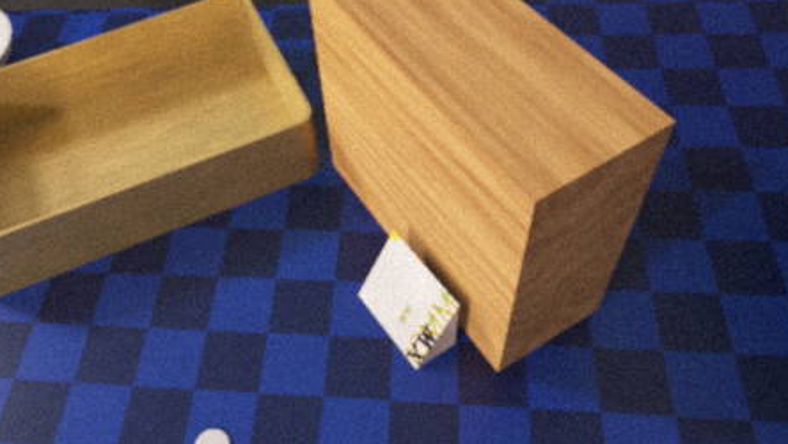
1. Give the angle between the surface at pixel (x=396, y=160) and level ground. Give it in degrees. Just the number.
90
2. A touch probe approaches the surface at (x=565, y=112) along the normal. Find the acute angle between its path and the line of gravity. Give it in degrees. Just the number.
0
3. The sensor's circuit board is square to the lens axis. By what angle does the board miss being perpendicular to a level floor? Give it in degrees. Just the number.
55
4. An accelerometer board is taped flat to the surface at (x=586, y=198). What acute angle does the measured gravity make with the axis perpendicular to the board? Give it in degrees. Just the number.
90
